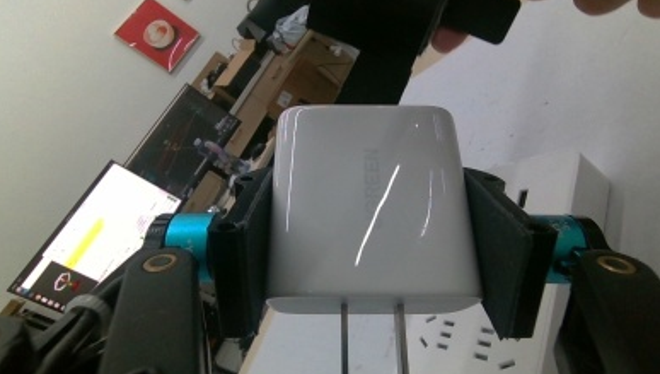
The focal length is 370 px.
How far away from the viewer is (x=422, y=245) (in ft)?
0.291

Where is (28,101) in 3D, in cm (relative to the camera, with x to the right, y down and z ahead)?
(-212.4, -60.0, 259.0)

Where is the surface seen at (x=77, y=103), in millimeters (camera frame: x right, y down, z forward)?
(-1864, -617, 2719)

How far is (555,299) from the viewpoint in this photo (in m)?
0.160

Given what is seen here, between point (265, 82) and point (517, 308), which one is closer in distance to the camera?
point (517, 308)

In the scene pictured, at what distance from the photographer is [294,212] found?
0.094m

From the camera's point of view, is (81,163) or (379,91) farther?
(81,163)

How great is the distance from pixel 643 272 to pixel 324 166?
0.226 ft

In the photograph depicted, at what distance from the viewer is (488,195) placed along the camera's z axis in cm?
8.6

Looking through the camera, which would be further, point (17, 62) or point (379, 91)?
point (17, 62)

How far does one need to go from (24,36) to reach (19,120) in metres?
0.607

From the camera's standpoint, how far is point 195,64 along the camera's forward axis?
313.4 centimetres

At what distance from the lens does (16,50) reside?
2.593 m

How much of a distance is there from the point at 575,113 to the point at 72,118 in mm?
3222

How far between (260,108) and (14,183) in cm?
174.7

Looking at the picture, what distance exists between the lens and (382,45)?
146 mm

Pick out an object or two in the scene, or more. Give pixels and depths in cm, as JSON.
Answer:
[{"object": "white charger", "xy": [369, 212], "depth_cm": 9.3}]

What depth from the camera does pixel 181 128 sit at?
1794mm
